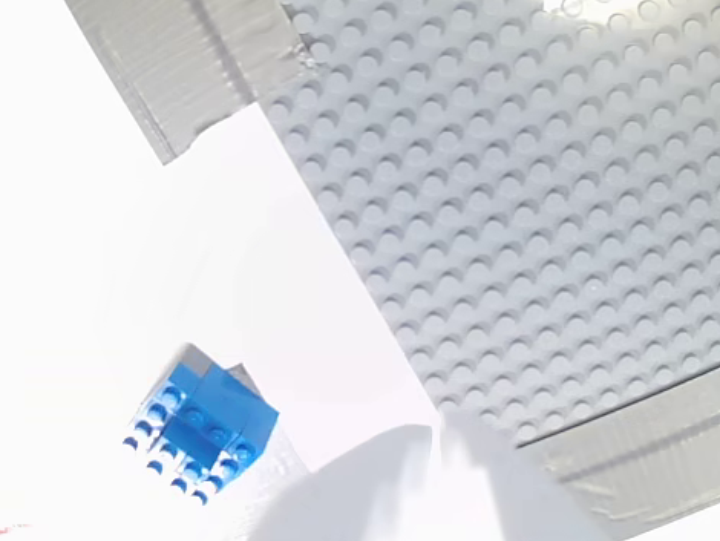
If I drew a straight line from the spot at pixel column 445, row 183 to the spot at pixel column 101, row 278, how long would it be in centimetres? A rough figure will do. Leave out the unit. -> 10
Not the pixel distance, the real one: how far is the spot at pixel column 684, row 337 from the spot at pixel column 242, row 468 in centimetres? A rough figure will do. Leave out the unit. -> 12
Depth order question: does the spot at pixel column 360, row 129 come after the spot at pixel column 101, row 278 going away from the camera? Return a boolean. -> false
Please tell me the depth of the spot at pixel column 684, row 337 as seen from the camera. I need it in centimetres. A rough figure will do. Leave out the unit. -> 20
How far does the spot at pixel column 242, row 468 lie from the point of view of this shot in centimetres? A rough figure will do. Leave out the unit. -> 22
